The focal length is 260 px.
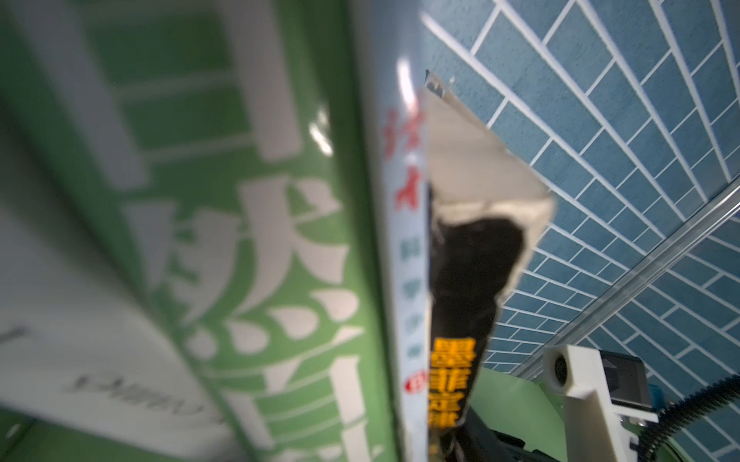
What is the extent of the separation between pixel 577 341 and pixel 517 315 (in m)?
0.234

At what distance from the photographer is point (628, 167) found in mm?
381

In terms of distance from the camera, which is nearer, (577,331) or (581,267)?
(581,267)

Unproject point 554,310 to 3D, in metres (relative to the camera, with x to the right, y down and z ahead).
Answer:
(0.445, 0.127, 0.593)

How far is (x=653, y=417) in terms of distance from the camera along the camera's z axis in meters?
0.158

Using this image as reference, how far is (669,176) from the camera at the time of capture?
16.53 inches

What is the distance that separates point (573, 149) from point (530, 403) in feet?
1.041

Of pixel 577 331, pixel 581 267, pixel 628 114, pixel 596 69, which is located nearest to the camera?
pixel 596 69

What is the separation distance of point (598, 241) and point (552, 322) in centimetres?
23.8

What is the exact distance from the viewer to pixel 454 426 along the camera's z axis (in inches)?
2.89

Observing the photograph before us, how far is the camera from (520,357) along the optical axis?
2.293ft

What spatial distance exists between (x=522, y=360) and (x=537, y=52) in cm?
71.4

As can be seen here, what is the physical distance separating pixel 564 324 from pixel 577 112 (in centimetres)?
54.2

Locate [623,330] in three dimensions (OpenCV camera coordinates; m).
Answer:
(0.602, 0.169, 0.589)

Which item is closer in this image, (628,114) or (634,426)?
(634,426)

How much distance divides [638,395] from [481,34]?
11.17 inches

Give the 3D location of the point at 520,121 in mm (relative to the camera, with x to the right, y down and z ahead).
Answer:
(181, -137, 293)

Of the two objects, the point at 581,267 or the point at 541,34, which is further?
the point at 581,267

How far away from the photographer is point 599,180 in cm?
38.3

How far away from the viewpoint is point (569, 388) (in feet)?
0.481

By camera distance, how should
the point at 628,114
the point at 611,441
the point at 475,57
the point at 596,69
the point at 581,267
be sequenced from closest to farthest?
the point at 611,441, the point at 475,57, the point at 596,69, the point at 628,114, the point at 581,267

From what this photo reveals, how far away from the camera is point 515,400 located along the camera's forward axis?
337 mm

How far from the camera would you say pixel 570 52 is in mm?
262
